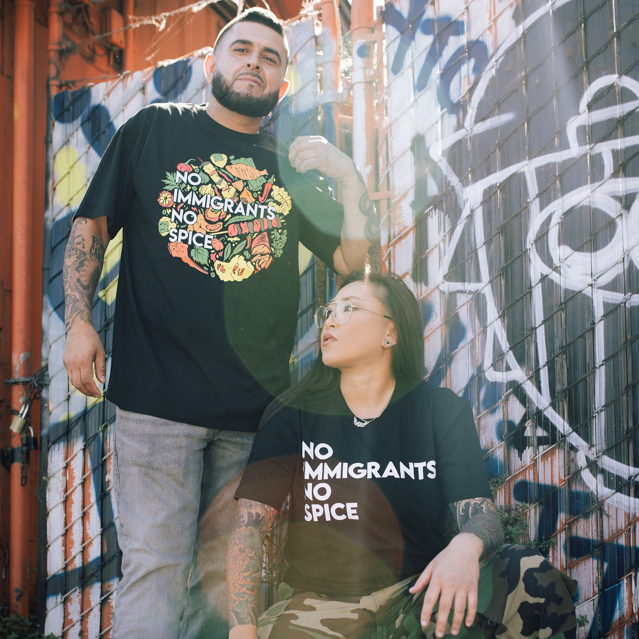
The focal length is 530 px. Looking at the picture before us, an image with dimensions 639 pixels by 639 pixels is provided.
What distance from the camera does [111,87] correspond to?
10.2ft

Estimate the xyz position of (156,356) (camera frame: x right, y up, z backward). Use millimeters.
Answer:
(-612, -137, -2004)

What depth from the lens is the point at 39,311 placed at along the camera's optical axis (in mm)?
3201

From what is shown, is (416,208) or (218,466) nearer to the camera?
(218,466)

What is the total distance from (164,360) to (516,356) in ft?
4.87

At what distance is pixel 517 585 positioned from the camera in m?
1.58

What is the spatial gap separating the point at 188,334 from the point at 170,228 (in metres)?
0.42

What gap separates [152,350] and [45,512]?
67.1 inches

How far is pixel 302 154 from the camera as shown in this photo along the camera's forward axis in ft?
6.75

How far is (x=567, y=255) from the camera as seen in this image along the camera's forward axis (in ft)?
7.48

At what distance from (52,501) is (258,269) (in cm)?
198

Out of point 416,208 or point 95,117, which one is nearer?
point 416,208

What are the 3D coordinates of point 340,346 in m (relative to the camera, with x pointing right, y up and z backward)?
(0.08, -0.10, -1.97)

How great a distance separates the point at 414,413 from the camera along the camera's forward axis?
1.93m

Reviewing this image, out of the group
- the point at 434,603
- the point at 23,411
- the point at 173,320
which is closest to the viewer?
the point at 434,603

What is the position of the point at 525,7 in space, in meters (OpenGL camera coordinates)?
(0.91, 1.38, -2.37)

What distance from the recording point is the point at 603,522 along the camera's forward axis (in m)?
2.19

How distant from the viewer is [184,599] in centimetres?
199

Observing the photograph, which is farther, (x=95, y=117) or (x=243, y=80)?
(x=95, y=117)

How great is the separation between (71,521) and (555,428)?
8.41 feet

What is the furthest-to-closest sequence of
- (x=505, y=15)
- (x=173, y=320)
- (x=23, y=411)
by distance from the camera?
(x=23, y=411) > (x=505, y=15) > (x=173, y=320)

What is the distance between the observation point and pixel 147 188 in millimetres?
2090

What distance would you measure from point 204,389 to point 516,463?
1.37m
